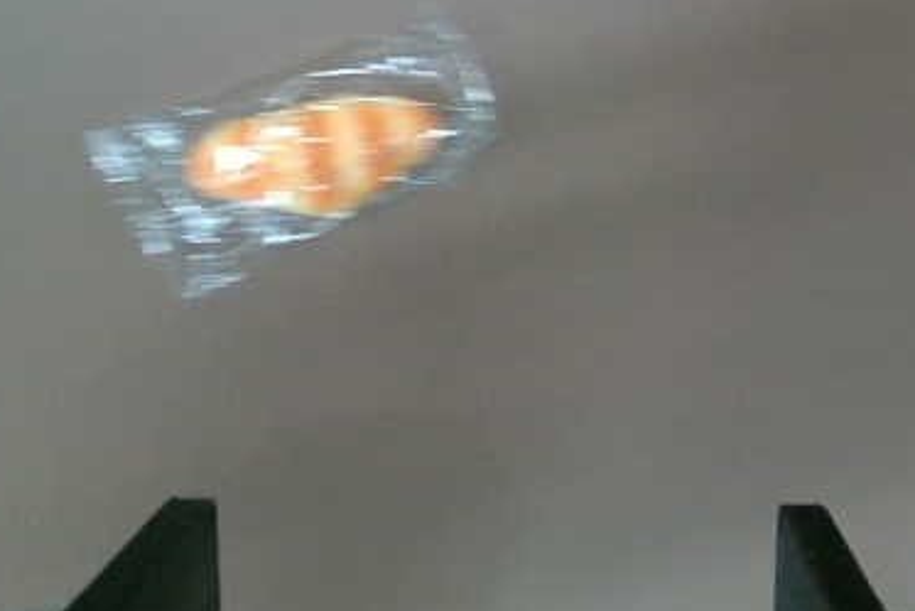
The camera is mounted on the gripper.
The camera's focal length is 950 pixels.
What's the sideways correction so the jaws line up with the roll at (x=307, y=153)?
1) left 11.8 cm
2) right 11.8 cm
1
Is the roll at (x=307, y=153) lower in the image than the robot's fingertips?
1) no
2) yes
1
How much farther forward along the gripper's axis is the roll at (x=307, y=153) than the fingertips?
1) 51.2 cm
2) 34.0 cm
2
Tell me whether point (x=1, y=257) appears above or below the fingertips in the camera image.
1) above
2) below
1
